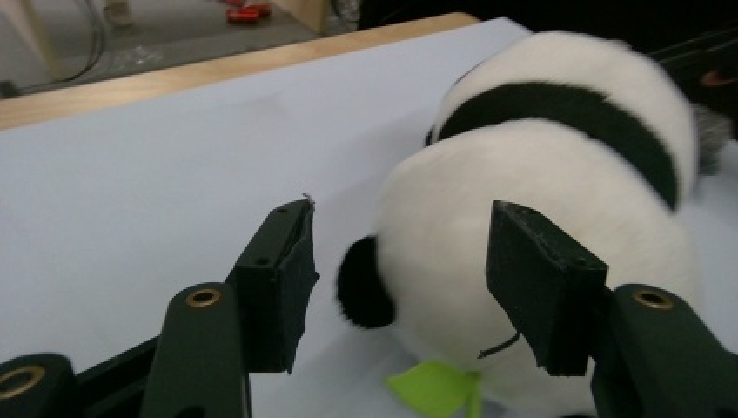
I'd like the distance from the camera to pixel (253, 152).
28.1 cm
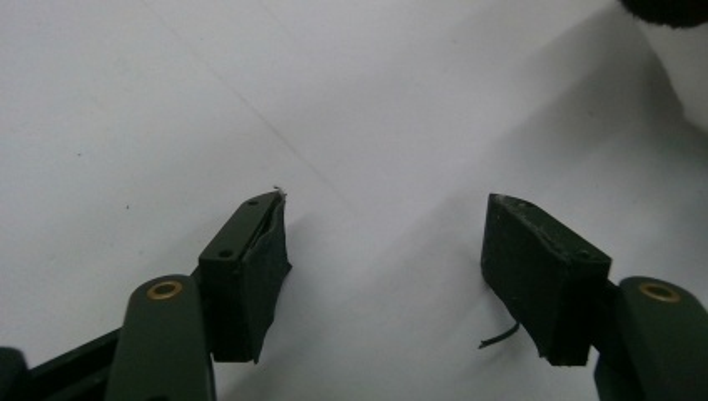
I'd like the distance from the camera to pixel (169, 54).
16.1 cm
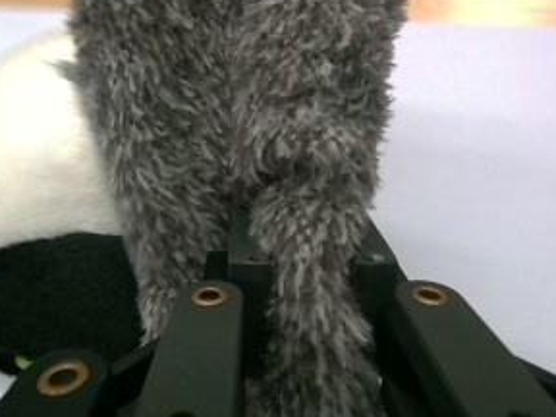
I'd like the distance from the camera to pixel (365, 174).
8.3 cm
